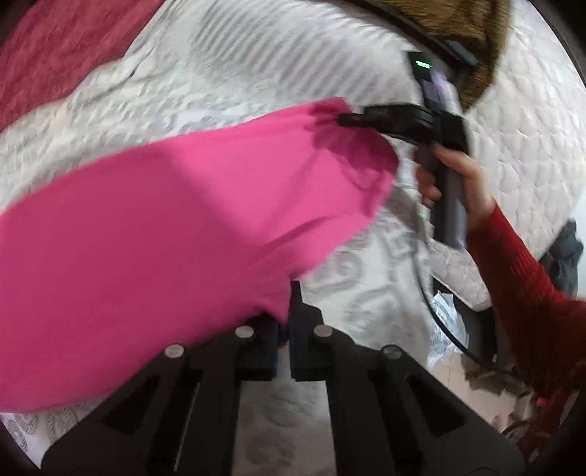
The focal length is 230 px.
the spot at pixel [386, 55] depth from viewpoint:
26.2 centimeters.
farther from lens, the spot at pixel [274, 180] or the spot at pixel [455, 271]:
The spot at pixel [455, 271].
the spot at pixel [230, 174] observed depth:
18.4 centimeters.
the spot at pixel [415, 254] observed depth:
19.5 centimeters.
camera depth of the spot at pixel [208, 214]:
15.4 centimeters.
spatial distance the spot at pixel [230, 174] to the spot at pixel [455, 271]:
85.0 centimeters.
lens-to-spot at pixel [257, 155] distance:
20.8 centimeters.
